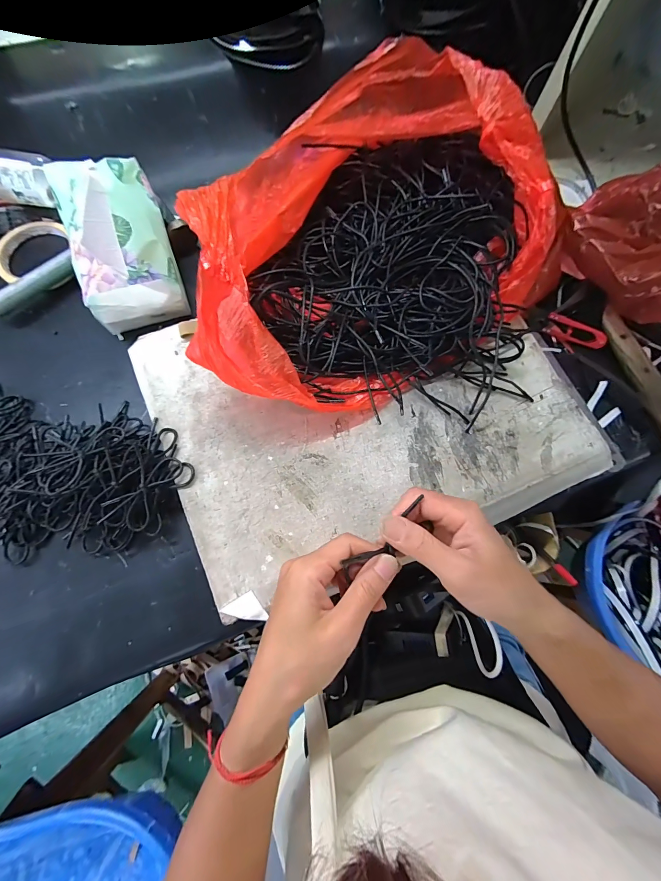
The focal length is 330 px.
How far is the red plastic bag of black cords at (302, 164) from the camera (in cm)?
30.6
